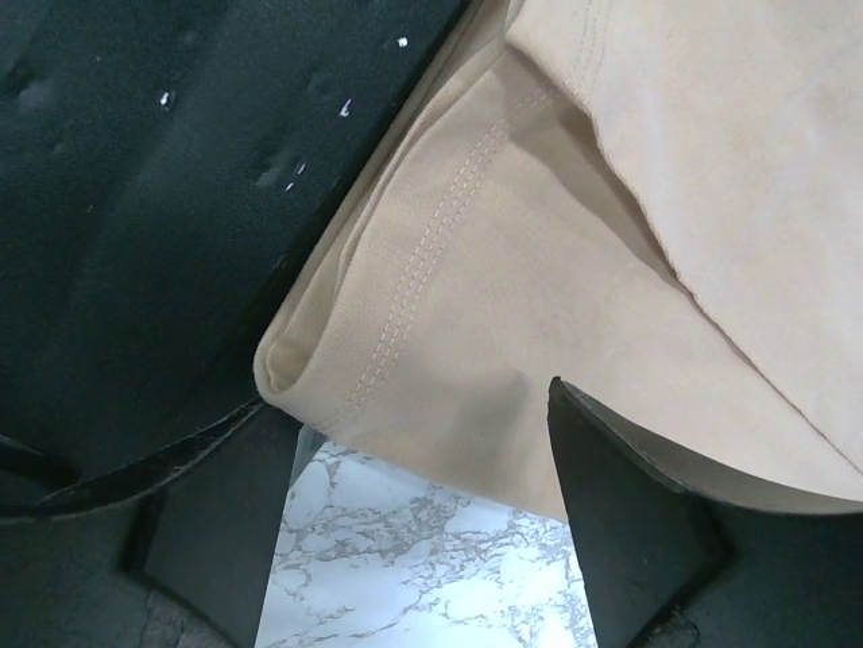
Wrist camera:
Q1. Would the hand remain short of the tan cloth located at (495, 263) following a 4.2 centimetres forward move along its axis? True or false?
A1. False.

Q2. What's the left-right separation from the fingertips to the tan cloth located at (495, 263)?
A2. Roughly 21 millimetres right for the tan cloth located at (495, 263).

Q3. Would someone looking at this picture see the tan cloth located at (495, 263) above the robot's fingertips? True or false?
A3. True.

